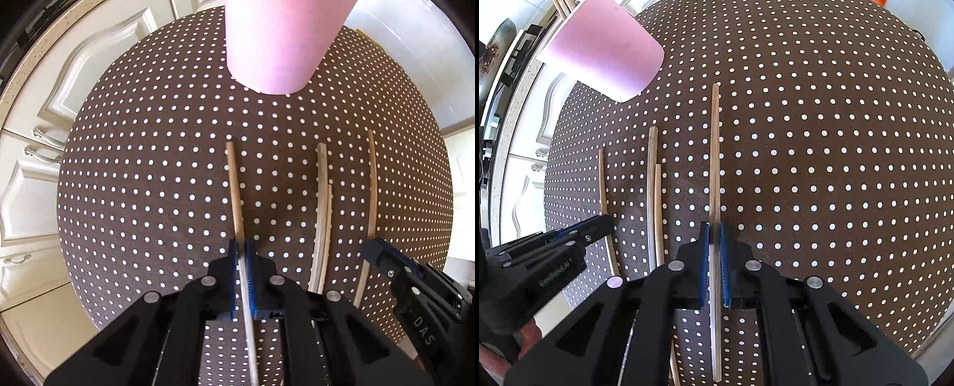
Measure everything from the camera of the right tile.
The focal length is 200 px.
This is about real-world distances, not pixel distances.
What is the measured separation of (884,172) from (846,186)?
0.04 m

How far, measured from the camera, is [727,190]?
0.15 meters

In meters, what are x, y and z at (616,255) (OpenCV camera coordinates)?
(-0.108, 0.070, 0.189)

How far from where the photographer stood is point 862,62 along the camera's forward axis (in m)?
0.12

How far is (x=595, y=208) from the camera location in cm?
20.5

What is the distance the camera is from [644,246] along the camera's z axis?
17.4 cm

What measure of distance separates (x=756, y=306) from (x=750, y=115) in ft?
0.45

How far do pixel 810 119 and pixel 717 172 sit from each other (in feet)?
0.28

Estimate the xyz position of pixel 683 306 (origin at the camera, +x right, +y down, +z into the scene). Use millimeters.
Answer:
(-12, 42, 64)

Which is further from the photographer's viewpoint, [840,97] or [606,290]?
[840,97]

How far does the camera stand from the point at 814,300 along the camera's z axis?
0.05 metres

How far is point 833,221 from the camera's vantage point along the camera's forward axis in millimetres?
126

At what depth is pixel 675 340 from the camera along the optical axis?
0.16 meters

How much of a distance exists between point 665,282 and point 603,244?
169mm

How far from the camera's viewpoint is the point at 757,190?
147 mm

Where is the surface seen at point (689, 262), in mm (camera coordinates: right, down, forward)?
(-11, 30, 81)

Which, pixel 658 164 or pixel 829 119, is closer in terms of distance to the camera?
pixel 829 119

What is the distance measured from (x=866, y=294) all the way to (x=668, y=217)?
0.606 ft

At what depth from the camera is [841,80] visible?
0.12 meters

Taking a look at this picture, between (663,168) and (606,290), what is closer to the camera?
(606,290)

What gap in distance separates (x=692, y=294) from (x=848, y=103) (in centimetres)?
16.9
